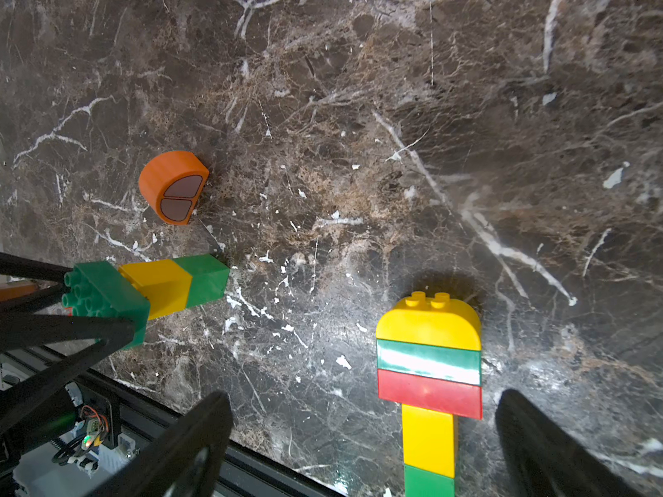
Q: distance left right from fingers to the stem seen at (427, 439)? Use a full sentence.
A: The left-right offset of the stem seen at (427, 439) with respect to the end effector is 39 mm right.
Q: In the gripper's frame, what's the up/down move from the current aim to the stem seen at (427, 439)? Use a full sentence.
A: In the end effector frame, the vertical misalignment between the approach axis and the stem seen at (427, 439) is 90 mm down.
Q: Ignoring left-right and up-down, how far ahead of the fingers along the gripper's pointing direction is the stem seen at (427, 439)? Use a full sentence.
A: The remaining forward travel before the fingers are even with the stem seen at (427, 439) is 44 mm.
